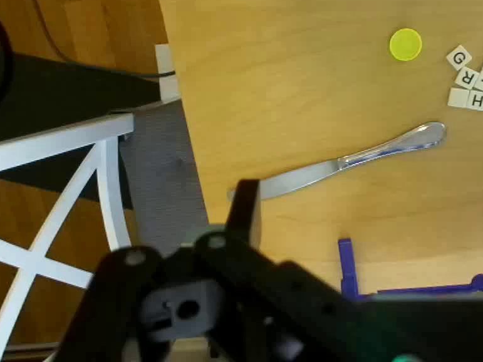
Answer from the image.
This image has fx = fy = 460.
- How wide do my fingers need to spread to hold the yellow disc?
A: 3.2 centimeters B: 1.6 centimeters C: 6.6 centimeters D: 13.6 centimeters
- A
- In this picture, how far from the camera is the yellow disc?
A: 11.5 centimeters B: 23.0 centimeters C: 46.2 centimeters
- C
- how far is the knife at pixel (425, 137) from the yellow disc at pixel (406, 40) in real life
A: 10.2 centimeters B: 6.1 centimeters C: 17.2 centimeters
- A
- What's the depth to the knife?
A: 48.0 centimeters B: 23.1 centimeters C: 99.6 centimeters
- A
